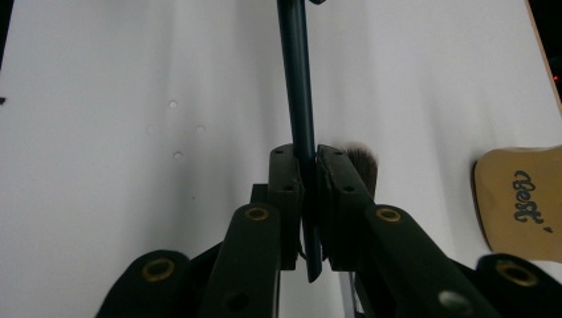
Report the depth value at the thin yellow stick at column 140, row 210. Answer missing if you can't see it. missing
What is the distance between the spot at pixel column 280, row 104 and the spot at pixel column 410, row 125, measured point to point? 101 millimeters
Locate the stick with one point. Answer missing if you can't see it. column 296, row 80
